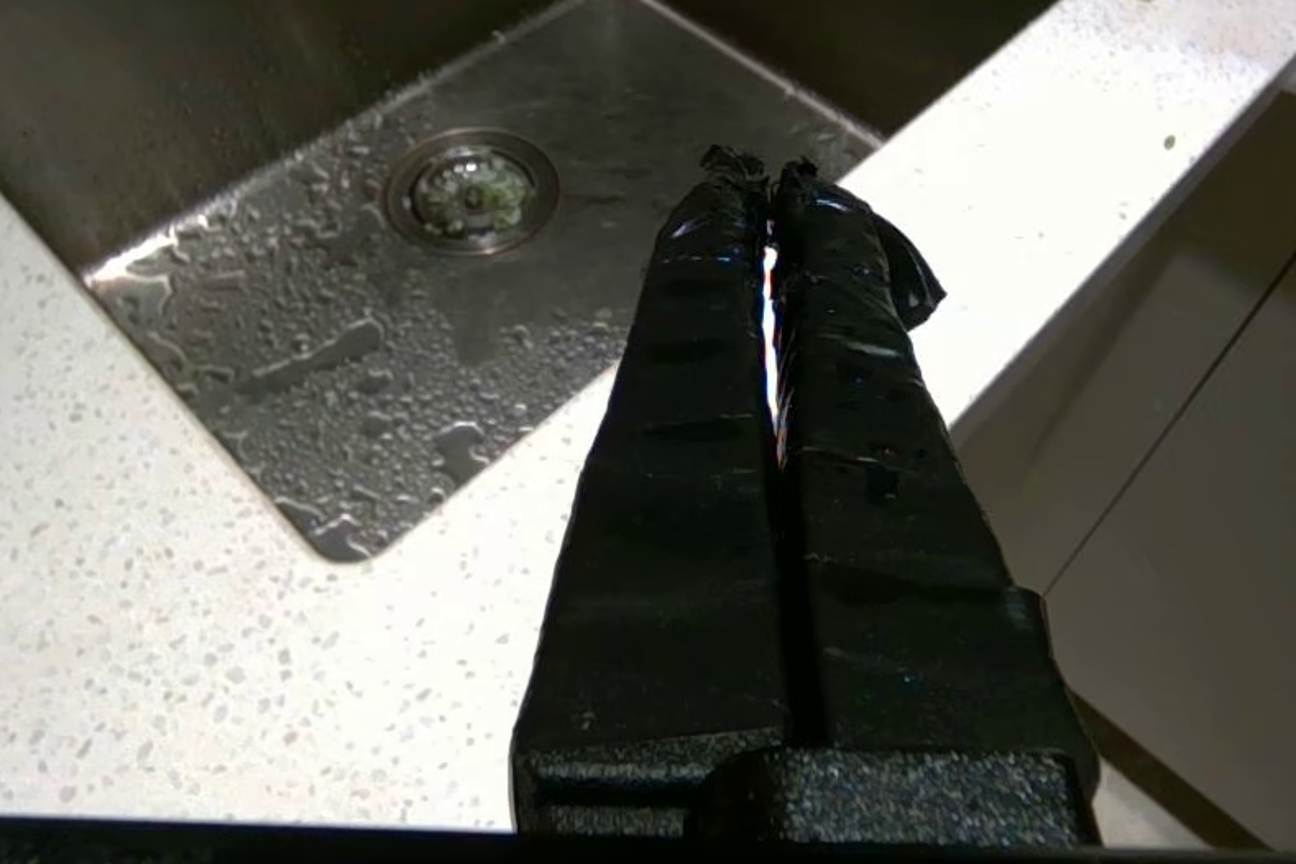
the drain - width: 11.5 centimetres.
